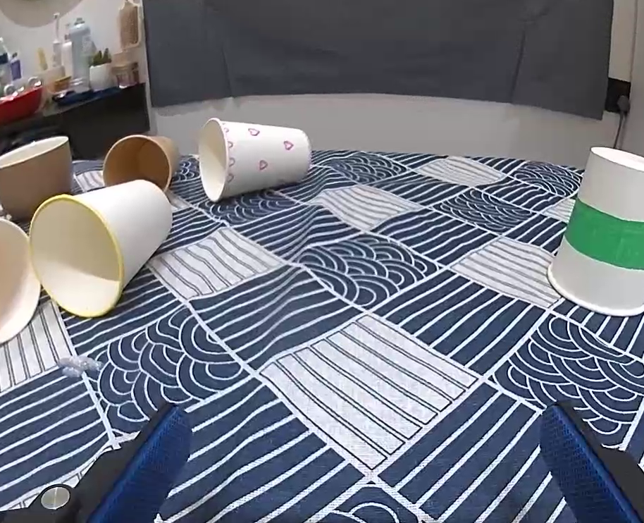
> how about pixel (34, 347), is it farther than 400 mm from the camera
no
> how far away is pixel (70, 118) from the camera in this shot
803 mm
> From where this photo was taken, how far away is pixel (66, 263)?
248 mm
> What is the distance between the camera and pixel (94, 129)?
886 mm
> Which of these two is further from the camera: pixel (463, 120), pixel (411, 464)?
pixel (463, 120)
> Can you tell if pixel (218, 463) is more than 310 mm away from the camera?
no
